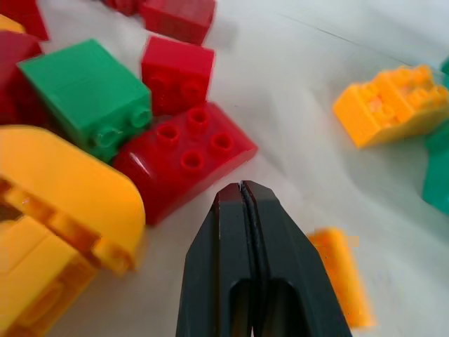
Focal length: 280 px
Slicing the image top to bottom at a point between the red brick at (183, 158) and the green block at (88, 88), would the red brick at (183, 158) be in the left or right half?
right

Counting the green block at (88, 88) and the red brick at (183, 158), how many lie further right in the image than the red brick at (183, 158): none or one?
none

